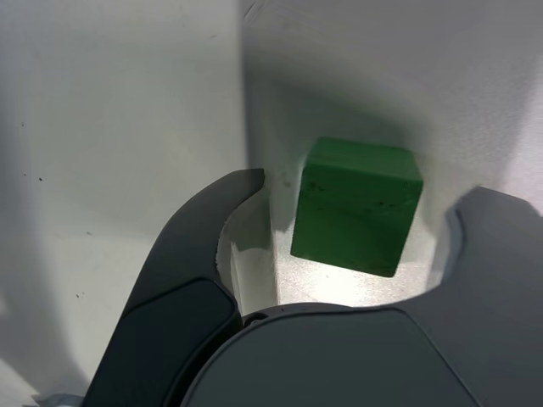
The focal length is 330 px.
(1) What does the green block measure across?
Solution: Roughly 39 mm.
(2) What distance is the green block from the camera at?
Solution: Roughly 112 mm.
